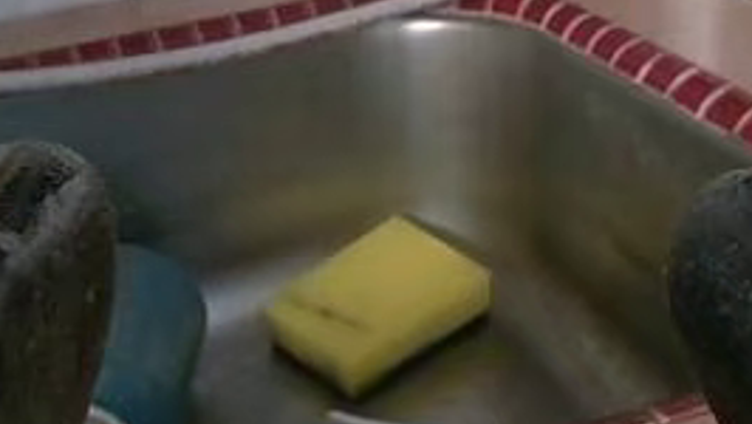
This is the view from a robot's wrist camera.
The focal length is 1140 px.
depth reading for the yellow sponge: 53.6 centimetres.
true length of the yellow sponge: 9.3 centimetres.
